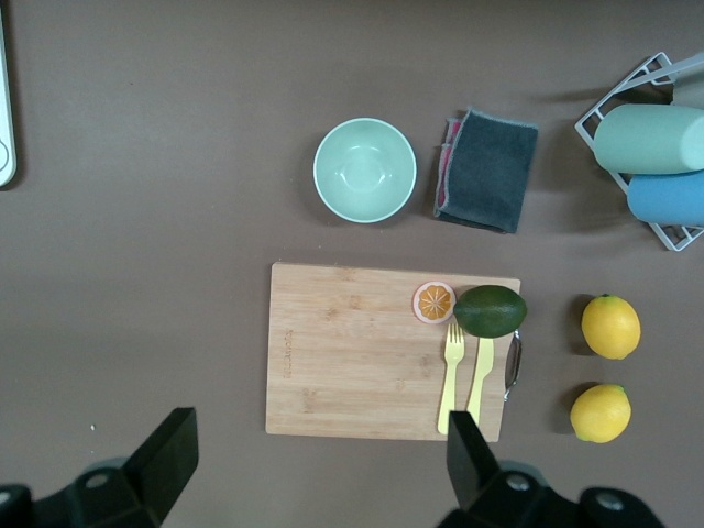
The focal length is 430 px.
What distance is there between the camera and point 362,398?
0.585 m

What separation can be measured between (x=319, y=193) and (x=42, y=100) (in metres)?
0.365

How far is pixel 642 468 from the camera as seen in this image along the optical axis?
2.061 feet

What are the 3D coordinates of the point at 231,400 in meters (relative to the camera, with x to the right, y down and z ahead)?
(-0.171, 0.187, 0.588)

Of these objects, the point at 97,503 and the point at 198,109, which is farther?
the point at 198,109

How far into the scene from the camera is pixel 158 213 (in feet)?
1.796

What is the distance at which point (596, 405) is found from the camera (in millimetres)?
562

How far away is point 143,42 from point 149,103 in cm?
7.3

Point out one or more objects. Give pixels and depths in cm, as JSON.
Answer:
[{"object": "wooden cutting board", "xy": [385, 350], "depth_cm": 57.4}, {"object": "orange slice", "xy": [433, 301], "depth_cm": 56.3}, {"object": "avocado", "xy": [492, 311], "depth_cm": 50.9}]

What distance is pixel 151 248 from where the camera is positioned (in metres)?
0.553

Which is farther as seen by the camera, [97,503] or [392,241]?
[392,241]

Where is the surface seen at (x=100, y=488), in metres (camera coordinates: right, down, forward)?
(-0.062, 0.054, 0.102)

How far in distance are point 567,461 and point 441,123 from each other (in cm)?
51.8

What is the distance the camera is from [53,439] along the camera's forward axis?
58.5 cm

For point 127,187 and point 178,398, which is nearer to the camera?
point 127,187

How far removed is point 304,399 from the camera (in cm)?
58.1

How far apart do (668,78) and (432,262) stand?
1.202ft

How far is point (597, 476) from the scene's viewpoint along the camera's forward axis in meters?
0.627
